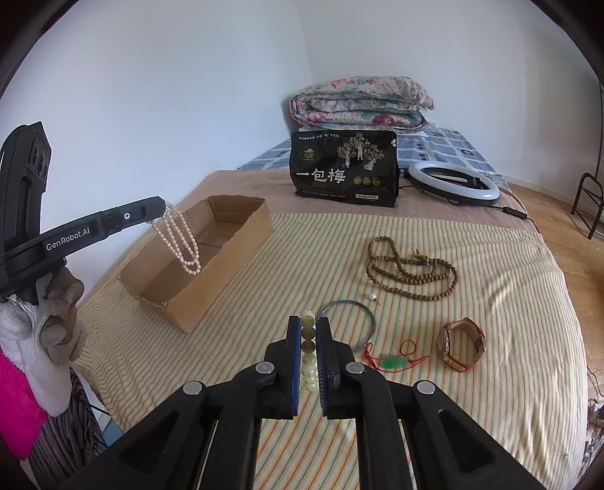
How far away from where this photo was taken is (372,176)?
41.8 cm

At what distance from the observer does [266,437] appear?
17.3 cm

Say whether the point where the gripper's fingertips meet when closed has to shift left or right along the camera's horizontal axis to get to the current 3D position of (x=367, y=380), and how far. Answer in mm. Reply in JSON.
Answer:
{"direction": "right", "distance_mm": 19}

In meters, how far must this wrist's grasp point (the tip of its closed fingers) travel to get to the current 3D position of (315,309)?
0.155

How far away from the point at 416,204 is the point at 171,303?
46.7 centimetres

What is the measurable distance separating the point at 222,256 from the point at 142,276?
0.183m

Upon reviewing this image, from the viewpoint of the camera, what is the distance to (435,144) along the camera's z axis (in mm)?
846

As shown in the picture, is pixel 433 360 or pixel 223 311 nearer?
pixel 433 360

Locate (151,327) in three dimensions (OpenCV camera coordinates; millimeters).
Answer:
(-235, 102, 294)

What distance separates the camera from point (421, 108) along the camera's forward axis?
32.90 inches

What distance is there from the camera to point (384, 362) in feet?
0.705

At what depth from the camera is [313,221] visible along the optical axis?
0.429 meters

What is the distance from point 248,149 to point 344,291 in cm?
87.1

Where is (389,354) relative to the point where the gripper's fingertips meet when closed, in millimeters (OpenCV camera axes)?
(89, 62, 92)

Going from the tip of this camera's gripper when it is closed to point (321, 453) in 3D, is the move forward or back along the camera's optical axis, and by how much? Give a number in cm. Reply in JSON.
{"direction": "forward", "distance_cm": 2.7}

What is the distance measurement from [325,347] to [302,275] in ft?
0.792

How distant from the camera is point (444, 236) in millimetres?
339

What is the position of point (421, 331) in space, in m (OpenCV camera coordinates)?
(0.133, 0.079, 0.232)

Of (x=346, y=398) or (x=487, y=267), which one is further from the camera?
(x=487, y=267)

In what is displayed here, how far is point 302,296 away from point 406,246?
17.7 cm

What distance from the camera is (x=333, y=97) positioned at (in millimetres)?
953

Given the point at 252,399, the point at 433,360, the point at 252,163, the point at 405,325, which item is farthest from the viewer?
the point at 252,163

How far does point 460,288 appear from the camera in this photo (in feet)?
0.849

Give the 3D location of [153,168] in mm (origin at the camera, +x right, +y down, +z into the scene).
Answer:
(-439, -274, 536)

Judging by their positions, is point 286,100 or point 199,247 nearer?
point 199,247

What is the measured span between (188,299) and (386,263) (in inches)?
10.71

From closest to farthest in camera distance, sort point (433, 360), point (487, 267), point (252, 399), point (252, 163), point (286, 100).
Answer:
1. point (252, 399)
2. point (433, 360)
3. point (487, 267)
4. point (252, 163)
5. point (286, 100)
